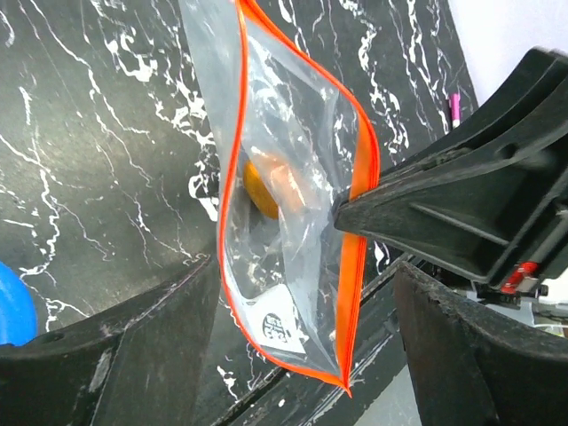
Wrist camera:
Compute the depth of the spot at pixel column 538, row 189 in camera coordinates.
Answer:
About 15.3cm.
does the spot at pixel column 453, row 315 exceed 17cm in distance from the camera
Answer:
Nope.
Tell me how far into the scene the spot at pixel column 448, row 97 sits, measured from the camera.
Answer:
About 59.9cm.
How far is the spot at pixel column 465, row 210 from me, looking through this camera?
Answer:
About 17.1cm.
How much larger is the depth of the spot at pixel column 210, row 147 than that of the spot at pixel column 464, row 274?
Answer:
About 19.4cm.
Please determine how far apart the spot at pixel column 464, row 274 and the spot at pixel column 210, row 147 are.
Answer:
About 26.7cm.
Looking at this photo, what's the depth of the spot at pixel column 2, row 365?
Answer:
About 4.7cm.
